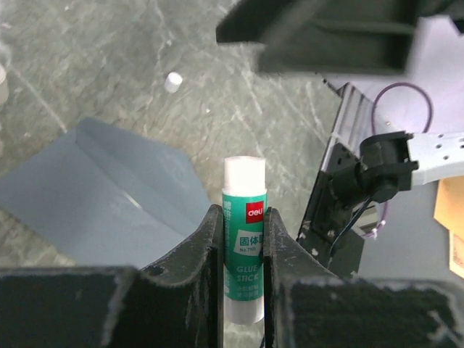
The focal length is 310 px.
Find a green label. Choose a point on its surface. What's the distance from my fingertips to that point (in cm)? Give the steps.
Where the fingertips would meet: pixel (249, 212), depth ≈ 14.9 cm
Green label: pixel (243, 208), depth ≈ 12.7 cm
Ahead = object depth − fingertip depth = 12.7 − 14.9 = -2.2 cm
Right of the fingertips ≈ -0.2 cm
Down from the fingertips ≈ -0.4 cm
Distance = √(ahead² + right² + down²) = √((-2.2)² + (-0.2)² + (-0.4)²) = 2.2 cm
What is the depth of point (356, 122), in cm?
67.2
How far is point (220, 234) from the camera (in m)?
0.10
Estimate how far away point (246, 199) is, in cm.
12.7
